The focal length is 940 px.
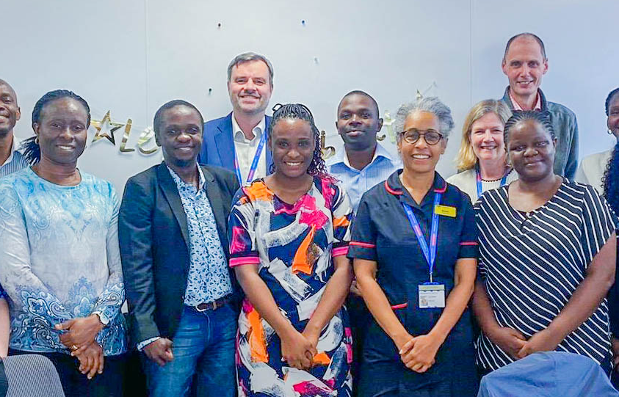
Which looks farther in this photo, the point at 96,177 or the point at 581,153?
the point at 581,153

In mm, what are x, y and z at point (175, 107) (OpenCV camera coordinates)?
(-531, -365, 3738)

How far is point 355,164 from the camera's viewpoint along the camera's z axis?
4251mm

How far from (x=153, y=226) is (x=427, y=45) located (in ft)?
5.93

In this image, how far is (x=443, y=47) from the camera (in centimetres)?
469

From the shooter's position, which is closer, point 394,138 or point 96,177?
point 96,177

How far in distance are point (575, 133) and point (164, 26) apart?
6.93 feet

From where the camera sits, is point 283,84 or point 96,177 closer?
point 96,177

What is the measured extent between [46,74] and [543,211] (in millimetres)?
2525

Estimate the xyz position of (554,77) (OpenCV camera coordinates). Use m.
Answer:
(1.27, -0.63, 4.77)

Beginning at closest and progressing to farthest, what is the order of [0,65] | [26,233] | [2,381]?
[2,381] → [26,233] → [0,65]

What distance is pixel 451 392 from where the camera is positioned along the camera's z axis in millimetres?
3332

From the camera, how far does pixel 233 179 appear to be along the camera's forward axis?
3.84 metres

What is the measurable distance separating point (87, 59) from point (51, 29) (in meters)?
0.22

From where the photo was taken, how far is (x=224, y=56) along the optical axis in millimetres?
4615

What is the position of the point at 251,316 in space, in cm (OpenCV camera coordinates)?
(-21, 43, 348)

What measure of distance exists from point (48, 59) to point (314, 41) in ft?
4.26

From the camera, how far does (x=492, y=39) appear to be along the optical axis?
471cm

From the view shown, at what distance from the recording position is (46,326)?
3572mm

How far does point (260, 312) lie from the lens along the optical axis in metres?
3.41

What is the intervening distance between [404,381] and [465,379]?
0.72 ft

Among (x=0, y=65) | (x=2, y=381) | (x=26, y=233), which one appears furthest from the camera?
(x=0, y=65)

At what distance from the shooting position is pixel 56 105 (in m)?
3.65
